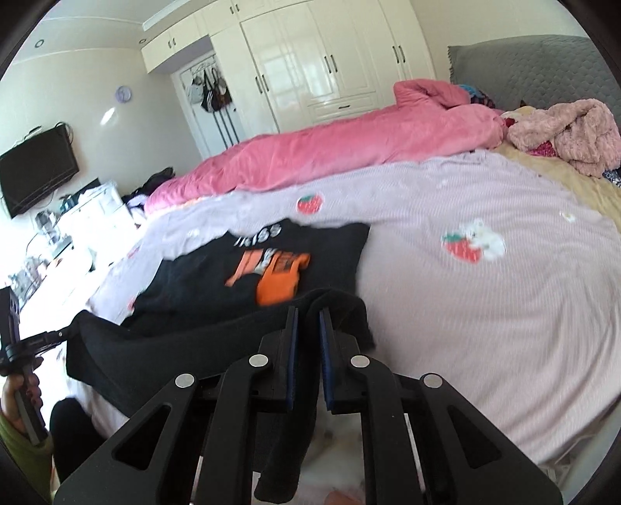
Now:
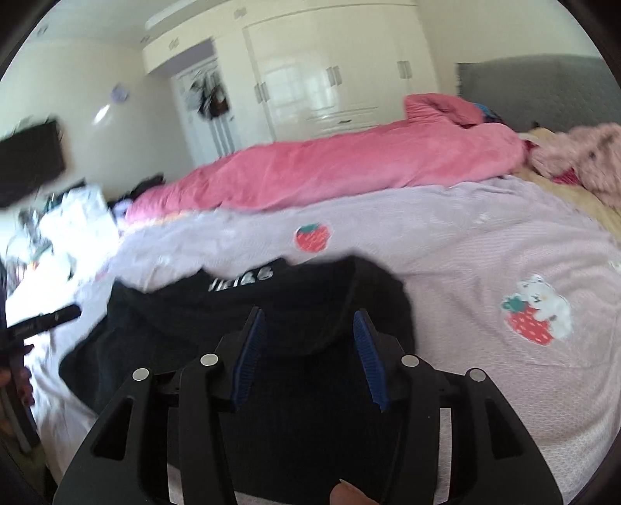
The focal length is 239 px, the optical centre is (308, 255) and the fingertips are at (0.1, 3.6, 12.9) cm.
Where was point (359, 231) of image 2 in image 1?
[344, 197]
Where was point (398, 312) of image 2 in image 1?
[362, 247]
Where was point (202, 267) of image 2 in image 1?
[228, 230]
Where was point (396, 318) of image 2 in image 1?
[359, 252]
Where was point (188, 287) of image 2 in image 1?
[219, 244]
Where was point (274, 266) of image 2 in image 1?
[282, 224]
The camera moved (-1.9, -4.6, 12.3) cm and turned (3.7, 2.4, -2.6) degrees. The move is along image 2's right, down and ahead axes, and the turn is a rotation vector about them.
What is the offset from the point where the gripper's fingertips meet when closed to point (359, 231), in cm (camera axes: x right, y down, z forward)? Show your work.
In image 1: (344, 197)
Lens distortion: small
Corrected for the turn = (344, 197) rotated by (-3.7, -2.4, 2.6) degrees = (336, 215)
Shift in x = 336 - 359 = -23 px
Pixels from centre = 336 - 308 = 28 px
Depth = (focal length * move right - pixels from centre * move ahead) / shift = (239 * (-1.9) - 28 * 12.3) / (-23) = (-454.1 - 344.4) / (-23) = -798.5 / (-23) = 34.7 cm
Right of the camera: about 7.6 cm
Down from the camera: about -3.5 cm
From the fingertips = (right, down, depth) - fingertips = (7.6, -3.5, 34.7) - (0.1, 3.6, 12.9) = (7.5, -7.1, 21.8) cm
Would closing now pinch that exact spot? no
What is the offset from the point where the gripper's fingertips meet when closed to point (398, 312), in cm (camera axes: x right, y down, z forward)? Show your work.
In image 1: (362, 247)
Lens distortion: too large to triangulate
Depth by eye: about 18.7 cm
Right of the camera: about 7.6 cm
Down from the camera: about 4.8 cm
From the fingertips = (right, down, depth) - fingertips = (7.6, 4.8, 18.7) - (0.1, 3.6, 12.9) = (7.5, 1.2, 5.8) cm
Would closing now pinch that exact spot? no
